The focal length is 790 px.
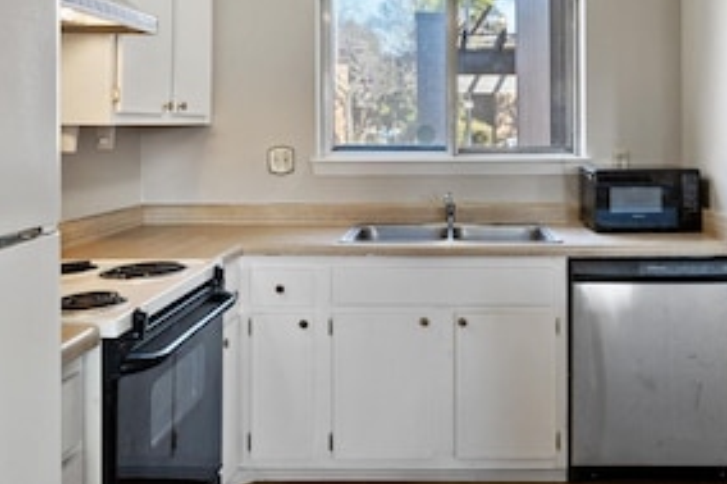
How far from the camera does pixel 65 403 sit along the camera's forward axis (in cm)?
176

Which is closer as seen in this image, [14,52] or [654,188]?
[14,52]

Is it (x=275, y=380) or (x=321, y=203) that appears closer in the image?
(x=275, y=380)

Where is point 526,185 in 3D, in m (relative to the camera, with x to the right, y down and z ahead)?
(0.73, -0.25, 3.47)

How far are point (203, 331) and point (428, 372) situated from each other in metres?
0.93

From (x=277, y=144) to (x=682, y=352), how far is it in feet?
6.20

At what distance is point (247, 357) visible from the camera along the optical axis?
3.04 meters

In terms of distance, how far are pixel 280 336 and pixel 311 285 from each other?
216mm

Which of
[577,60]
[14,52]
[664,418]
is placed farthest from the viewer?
[577,60]

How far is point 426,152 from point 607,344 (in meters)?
1.20

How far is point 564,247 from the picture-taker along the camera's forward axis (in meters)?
2.84

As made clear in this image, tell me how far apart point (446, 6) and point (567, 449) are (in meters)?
1.91

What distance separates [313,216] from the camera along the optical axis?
11.8ft

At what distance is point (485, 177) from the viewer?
348cm

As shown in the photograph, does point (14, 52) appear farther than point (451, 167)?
No

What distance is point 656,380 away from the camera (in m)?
2.85

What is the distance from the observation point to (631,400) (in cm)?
288

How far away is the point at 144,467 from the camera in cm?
207

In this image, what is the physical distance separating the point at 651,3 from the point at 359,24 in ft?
4.32

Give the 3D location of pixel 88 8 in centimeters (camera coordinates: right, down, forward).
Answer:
(-65, -56, 189)

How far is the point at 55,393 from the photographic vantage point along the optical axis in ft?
4.05

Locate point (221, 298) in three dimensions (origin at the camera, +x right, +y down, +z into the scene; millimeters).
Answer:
(-428, 160, 2559)

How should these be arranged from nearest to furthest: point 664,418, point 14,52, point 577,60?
point 14,52 < point 664,418 < point 577,60
